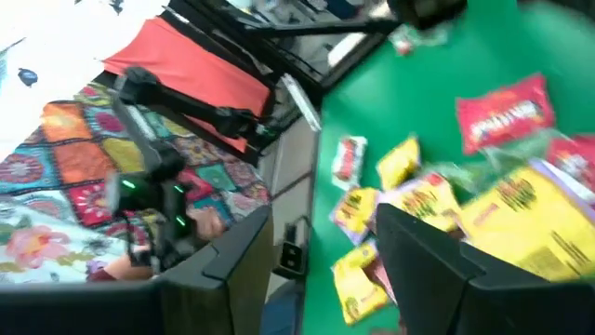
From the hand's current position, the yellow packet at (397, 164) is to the right.
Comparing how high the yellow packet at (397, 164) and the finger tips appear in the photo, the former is higher.
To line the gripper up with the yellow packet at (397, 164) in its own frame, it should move 11.2cm right and 7.0cm down.
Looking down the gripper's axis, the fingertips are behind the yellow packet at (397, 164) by 26.0cm.
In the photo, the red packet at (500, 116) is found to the right of the gripper.
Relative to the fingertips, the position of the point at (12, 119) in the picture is higher.
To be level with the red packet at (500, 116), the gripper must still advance 21.3cm.
